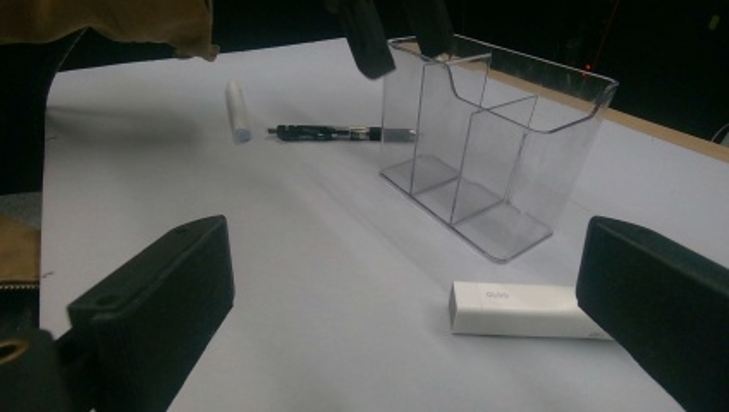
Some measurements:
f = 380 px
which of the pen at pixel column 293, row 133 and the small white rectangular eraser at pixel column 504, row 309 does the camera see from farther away pen
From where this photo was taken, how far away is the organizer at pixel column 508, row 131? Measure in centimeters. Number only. 18.4
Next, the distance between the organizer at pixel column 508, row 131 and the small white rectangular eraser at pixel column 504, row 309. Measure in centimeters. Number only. 8.6
